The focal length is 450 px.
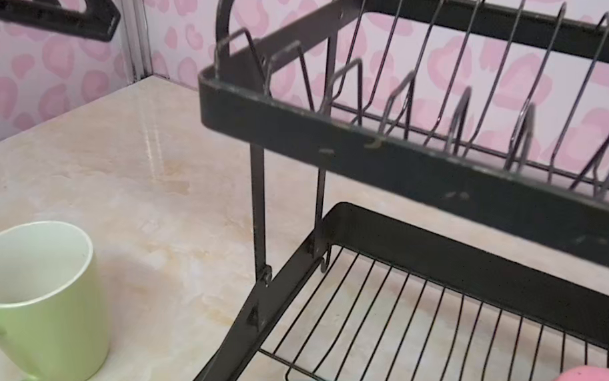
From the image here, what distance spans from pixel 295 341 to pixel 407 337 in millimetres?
104

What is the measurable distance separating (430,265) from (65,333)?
312mm

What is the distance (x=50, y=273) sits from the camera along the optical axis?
34.6 centimetres

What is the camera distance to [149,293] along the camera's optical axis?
1.383 ft

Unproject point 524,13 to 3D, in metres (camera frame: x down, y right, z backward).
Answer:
(-0.101, 0.137, -0.303)

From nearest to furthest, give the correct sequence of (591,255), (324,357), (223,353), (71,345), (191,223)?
(591,255) → (223,353) → (71,345) → (324,357) → (191,223)

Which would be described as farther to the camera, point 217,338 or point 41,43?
point 41,43

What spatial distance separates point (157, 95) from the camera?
773mm

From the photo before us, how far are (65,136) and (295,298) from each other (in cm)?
43.1

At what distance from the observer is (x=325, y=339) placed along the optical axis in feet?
1.28

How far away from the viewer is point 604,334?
1.221 ft

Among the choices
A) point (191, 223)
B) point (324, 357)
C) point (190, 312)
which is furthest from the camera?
point (191, 223)

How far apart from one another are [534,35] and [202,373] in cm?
29.1

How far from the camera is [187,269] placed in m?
0.45

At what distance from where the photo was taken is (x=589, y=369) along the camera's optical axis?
0.23 metres

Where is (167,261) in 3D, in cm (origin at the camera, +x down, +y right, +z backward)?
(7.2, -14.3, -45.7)

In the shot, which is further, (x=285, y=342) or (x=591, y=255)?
(x=285, y=342)

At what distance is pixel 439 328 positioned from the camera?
409mm

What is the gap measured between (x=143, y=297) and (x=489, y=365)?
323 millimetres

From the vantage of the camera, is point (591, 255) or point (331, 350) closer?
point (591, 255)

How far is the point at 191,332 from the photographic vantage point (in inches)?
15.28

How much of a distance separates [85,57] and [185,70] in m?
0.17

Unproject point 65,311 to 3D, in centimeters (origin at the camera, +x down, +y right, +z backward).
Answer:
(7.8, -16.2, -29.1)
